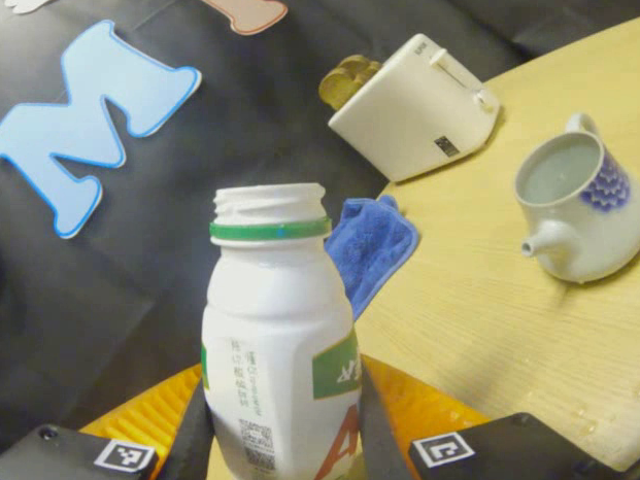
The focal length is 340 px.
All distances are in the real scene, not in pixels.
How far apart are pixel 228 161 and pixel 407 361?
1.463 feet

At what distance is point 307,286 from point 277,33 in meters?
0.667

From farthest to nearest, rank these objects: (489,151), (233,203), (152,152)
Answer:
(152,152)
(489,151)
(233,203)

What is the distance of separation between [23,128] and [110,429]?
62.9cm

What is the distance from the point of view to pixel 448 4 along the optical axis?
580 millimetres

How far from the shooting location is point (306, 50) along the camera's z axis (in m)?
0.572

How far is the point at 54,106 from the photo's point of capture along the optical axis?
1.321 ft

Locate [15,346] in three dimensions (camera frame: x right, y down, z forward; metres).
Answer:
(-0.565, 0.252, 0.401)

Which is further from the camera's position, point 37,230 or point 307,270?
point 37,230

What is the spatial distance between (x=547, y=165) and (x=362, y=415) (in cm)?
18.3

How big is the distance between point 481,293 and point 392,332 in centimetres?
9.3

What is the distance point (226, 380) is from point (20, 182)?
593mm

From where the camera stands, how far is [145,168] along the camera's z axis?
480mm

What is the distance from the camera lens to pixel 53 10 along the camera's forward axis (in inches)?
14.22

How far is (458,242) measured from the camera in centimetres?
31.7

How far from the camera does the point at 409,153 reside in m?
0.486

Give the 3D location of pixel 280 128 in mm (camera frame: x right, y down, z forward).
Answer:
(-66, -224, 559)

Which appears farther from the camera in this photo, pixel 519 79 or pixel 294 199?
pixel 519 79

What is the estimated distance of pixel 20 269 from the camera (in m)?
0.406

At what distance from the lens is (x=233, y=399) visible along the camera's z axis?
95 mm

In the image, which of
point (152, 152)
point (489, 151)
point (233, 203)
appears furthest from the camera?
point (152, 152)

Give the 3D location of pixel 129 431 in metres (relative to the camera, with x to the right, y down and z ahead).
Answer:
(-0.054, 0.067, 0.072)

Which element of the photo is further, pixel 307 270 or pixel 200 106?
pixel 200 106
